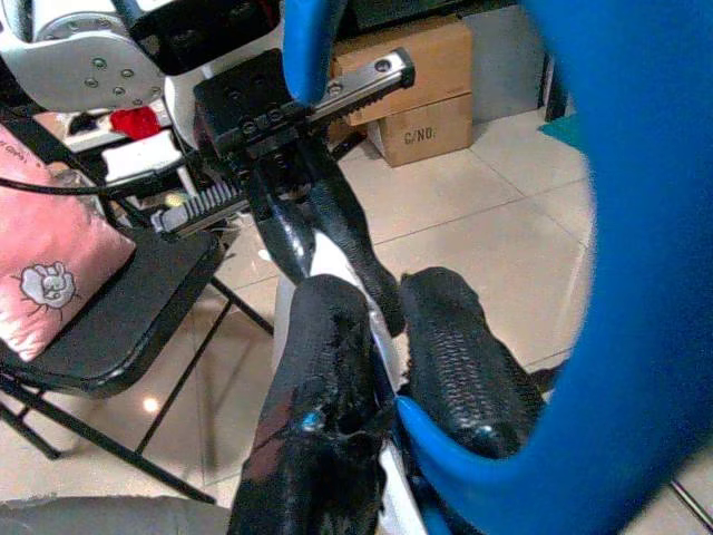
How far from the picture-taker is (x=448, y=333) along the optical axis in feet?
0.24

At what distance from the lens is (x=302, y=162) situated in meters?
0.17

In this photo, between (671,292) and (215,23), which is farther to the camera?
(215,23)

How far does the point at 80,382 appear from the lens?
71.5 cm

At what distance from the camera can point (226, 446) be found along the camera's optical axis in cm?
101.4

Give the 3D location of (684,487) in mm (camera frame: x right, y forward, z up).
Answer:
(597, 813, -419)

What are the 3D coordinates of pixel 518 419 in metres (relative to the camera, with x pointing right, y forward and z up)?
(0.023, 0.064, -0.023)

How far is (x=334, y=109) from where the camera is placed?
0.573ft

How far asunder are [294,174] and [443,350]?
11.6cm

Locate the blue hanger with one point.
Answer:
(625, 279)

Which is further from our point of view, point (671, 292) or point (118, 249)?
point (118, 249)

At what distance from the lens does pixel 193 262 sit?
34.23 inches

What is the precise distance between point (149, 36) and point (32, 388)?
0.88 meters

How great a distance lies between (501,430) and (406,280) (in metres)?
0.04

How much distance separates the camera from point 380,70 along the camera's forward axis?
0.18m

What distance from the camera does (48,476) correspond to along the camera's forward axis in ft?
3.43

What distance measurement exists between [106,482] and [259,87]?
1.16 metres

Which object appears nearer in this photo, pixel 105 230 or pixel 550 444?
pixel 550 444
